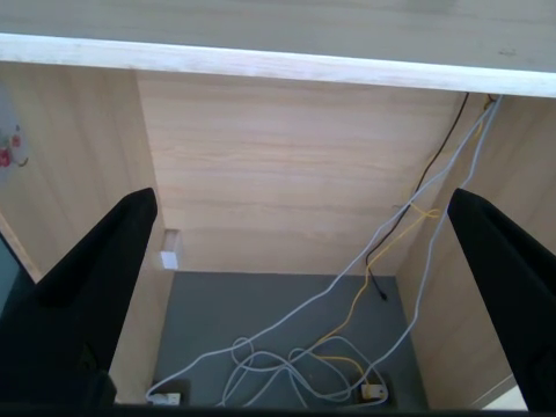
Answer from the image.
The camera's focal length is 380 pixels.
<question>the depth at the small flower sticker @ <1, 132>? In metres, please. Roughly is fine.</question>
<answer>0.37 m.</answer>
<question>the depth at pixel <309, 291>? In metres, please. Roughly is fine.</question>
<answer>1.24 m.</answer>
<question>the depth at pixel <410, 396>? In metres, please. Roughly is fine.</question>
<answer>1.06 m.</answer>
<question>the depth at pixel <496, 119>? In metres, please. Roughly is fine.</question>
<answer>0.82 m.</answer>
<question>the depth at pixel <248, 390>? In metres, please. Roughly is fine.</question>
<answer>1.04 m.</answer>
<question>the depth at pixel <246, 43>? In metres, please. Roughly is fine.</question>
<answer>0.24 m.</answer>
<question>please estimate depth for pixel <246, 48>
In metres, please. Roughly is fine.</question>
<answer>0.23 m.</answer>
